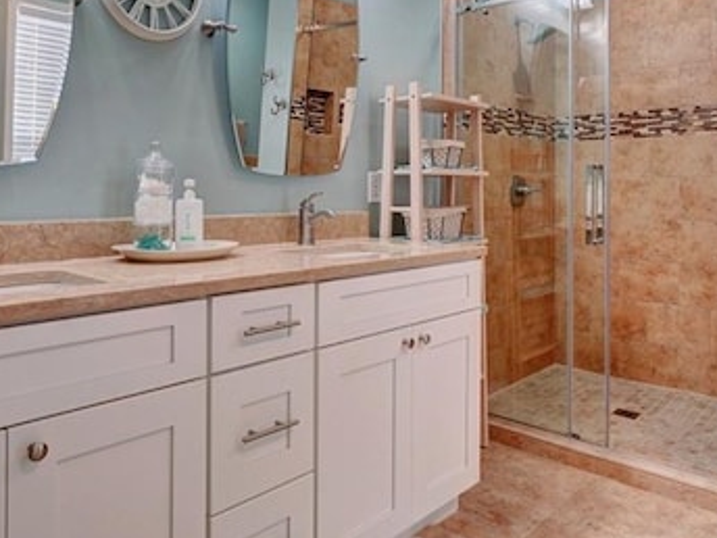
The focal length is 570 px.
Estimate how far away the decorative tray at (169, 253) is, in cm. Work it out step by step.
Edges: (114, 252), (239, 246)
Real size ≈ 32.3 cm
Size in pixels = sqrt((239 - 114)^2 + (252 - 246)^2) = 125 px
Distance = focal length * real size / size in pixels = 570 * 32.3 / 125 = 147.3 cm
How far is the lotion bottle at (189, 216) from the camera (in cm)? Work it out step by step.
Edges: (188, 178), (188, 245)
Real size ≈ 18.6 cm
Size in pixels = 245 - 178 = 67 px
Distance = focal length * real size / size in pixels = 570 * 18.6 / 67 = 158.2 cm
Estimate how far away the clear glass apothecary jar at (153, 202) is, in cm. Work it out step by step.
Edges: (153, 141), (152, 250)
Real size ≈ 29.8 cm
Size in pixels = sqrt((153 - 152)^2 + (250 - 141)^2) = 109 px
Distance = focal length * real size / size in pixels = 570 * 29.8 / 109 = 155.8 cm
